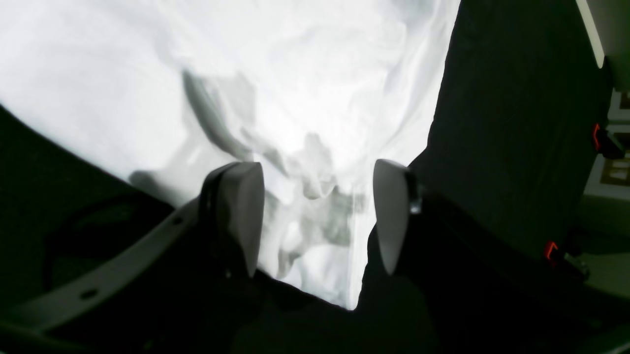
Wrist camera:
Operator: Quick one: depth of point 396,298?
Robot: I'd say 11.2 in.
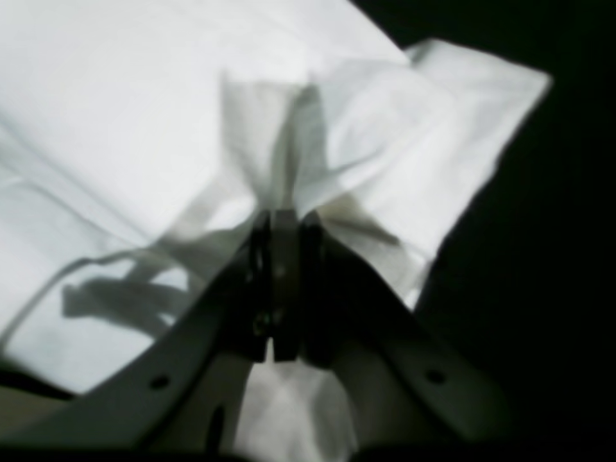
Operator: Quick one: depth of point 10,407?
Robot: I'd say 5.4 in.
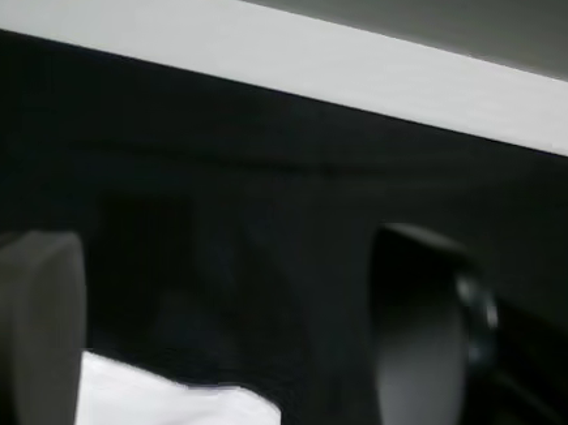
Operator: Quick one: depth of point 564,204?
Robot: I'd say 16.8 in.
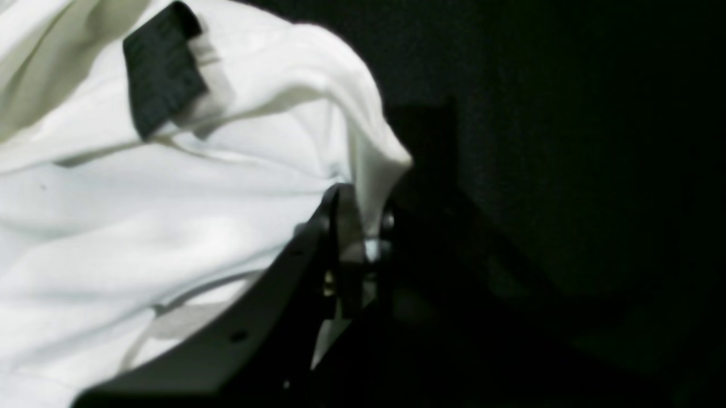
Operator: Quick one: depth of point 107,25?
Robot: I'd say 4.5 in.
